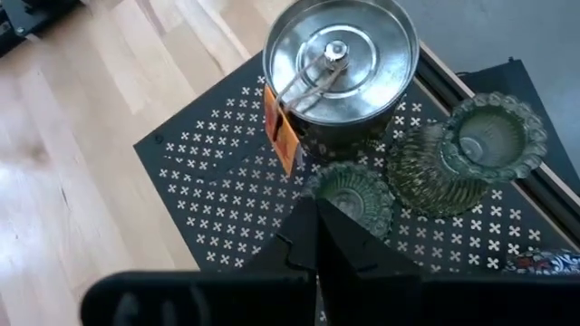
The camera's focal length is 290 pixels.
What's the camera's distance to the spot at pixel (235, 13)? About 42.9 cm from the camera.
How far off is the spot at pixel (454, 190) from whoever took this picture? The depth is 17.0 cm.
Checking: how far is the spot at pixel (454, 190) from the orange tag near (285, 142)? About 10.4 cm, straight-line.
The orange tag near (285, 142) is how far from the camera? Its depth is about 14.9 cm.
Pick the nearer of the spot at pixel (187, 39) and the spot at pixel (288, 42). the spot at pixel (288, 42)
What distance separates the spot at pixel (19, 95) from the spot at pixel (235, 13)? About 37.4 cm apart.
